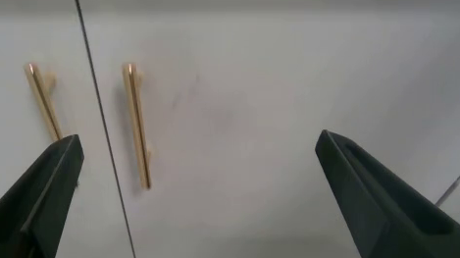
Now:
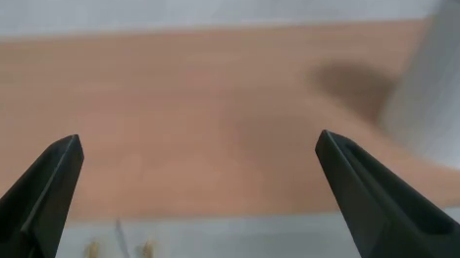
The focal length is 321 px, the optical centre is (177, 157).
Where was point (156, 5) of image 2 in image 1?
out of view
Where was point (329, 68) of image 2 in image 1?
out of view
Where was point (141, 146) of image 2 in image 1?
out of view
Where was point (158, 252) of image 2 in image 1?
[156, 114]
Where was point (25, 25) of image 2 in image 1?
out of view
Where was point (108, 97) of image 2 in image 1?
out of view
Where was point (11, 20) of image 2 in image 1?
out of view
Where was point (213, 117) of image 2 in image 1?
out of view
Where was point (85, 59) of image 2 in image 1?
out of view
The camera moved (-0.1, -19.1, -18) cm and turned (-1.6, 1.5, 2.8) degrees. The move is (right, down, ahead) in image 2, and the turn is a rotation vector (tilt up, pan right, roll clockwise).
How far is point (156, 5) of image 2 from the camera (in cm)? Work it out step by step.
In image 1: out of view, so can't triangulate
Estimated depth ≈ 81.0 cm
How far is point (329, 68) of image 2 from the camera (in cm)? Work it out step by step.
In image 1: out of view, so can't triangulate
Estimated depth ≈ 65.8 cm
